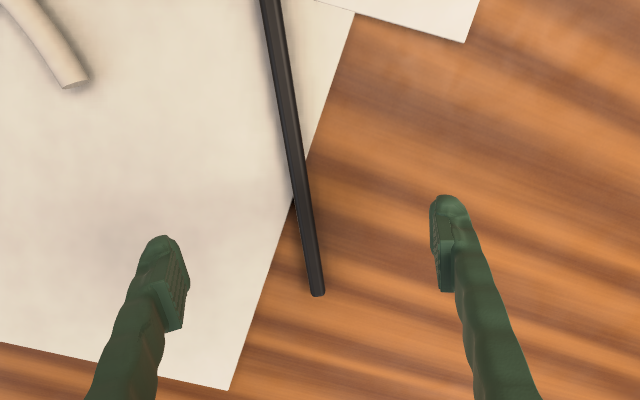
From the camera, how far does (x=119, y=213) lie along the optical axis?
0.24 metres

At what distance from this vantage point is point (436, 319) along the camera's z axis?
11.46 inches

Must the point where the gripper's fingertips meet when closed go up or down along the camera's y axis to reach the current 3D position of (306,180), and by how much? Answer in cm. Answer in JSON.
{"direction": "up", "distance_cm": 3.5}

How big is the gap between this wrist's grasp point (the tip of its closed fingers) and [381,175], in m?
0.09

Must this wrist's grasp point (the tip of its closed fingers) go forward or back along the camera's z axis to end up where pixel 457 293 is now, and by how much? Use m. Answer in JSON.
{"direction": "back", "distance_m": 0.055}

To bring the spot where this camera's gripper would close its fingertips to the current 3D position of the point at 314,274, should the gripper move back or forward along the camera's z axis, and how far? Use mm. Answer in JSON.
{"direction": "forward", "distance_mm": 79}

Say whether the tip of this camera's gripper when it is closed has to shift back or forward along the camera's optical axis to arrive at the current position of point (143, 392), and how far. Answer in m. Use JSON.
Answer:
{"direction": "back", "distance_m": 0.073}

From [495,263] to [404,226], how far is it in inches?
3.31

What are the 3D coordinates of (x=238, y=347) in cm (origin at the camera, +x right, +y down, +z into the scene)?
(-7.0, 12.7, 29.2)

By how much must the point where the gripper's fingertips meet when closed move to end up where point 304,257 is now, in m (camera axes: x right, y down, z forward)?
(-0.004, 0.021, 0.076)

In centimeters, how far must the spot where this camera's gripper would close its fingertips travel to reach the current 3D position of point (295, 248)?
8.9

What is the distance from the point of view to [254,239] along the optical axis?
0.838 feet

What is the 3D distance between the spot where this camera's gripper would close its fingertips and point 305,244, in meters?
0.07

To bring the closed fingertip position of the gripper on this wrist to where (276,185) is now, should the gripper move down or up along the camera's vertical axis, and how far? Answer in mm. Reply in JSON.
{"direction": "up", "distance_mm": 32}

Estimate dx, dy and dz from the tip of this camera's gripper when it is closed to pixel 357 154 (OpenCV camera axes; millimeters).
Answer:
(33, -54, 62)

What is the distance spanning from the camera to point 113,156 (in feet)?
0.75

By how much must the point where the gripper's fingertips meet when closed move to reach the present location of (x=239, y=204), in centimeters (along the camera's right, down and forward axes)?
(-5.1, -1.9, 7.0)

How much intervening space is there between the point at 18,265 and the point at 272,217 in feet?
0.65

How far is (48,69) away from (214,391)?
28.7cm

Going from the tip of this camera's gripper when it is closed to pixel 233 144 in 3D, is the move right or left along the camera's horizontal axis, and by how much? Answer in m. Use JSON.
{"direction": "left", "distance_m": 0.051}
